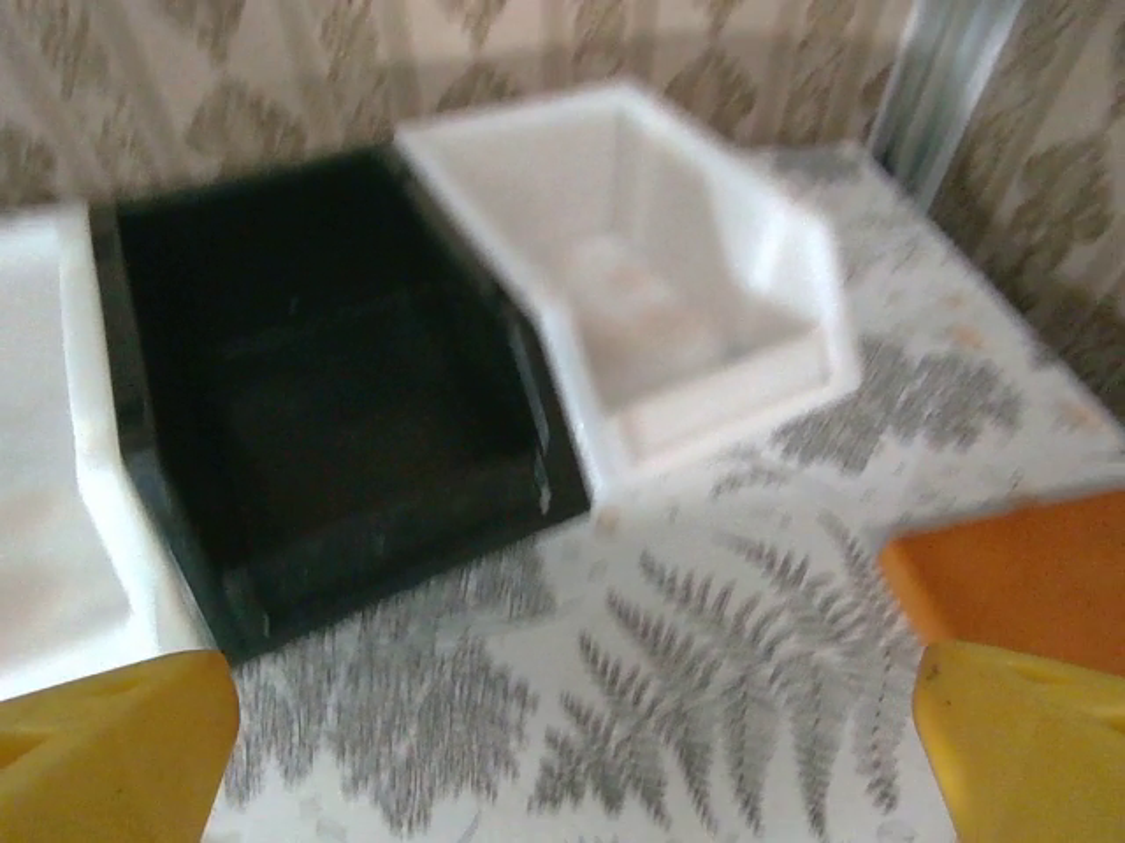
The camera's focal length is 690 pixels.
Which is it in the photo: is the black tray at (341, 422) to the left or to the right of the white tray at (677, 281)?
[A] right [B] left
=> B
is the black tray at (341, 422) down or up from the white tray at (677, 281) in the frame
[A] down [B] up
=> A
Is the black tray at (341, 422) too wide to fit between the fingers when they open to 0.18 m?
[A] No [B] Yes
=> A
